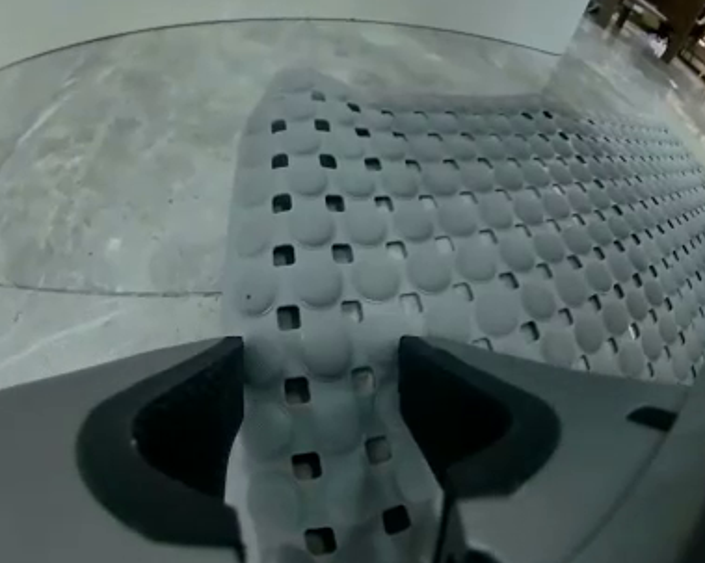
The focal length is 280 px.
distance from camera to the spot at pixel [151, 337]?
A. 11.0 cm
B. 5.1 cm
C. 1.1 cm
D. 2.3 cm
=> A
Not the pixel distance, the real one: how far is the spot at pixel [395, 51] from the spot at pixel [67, 288]?
A. 70.8 cm
B. 153.5 cm
C. 32.7 cm
=> C
What distance is there between the spot at pixel [73, 160] and the spot at pixel [399, 47]?
A. 31.2 cm
B. 67.9 cm
=> A
How much more remote from the camera is the spot at pixel [395, 51] than the spot at pixel [523, 168]?
A. 8.4 cm
B. 3.4 cm
C. 5.3 cm
=> A
Distance from camera: which is greater, the spot at pixel [73, 160] or the spot at pixel [399, 47]?
A. the spot at pixel [73, 160]
B. the spot at pixel [399, 47]
=> B
I'd like the distance from the camera to the spot at pixel [67, 288].
A. 5.2 cm
B. 21.8 cm
C. 10.6 cm
=> C
Less than 20 cm between the lens and the spot at pixel [436, 179]?
A. No
B. Yes
=> B
